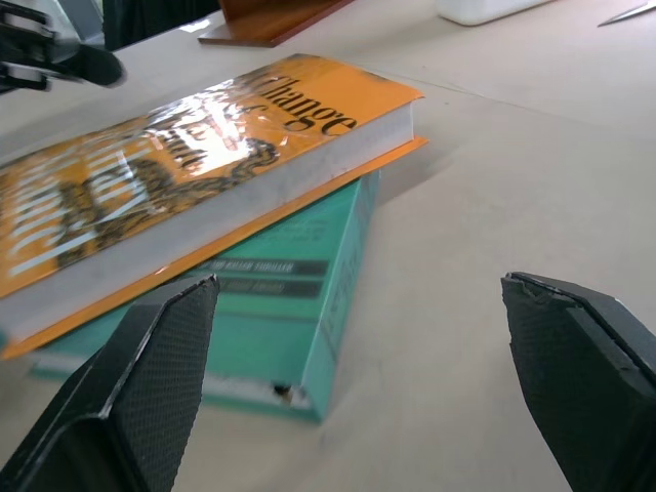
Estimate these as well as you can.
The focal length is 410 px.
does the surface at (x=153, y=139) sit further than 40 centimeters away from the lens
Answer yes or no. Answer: No
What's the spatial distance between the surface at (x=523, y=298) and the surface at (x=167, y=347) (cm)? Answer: 7.5 centimeters
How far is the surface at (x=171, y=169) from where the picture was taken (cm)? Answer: 20.9 centimeters
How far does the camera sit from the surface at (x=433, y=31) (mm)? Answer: 397 millimeters
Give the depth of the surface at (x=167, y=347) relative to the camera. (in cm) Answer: 7.1 centimeters
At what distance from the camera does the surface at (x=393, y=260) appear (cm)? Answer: 18.7 centimeters
